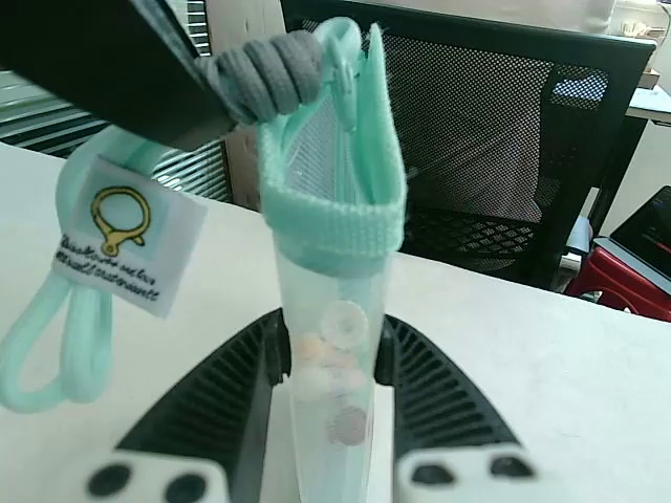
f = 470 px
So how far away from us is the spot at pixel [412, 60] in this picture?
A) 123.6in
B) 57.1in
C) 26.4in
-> C
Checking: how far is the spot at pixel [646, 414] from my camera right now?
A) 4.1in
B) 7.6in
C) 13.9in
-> C
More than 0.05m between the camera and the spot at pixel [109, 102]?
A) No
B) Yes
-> B
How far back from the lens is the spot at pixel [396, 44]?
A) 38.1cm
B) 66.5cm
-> B
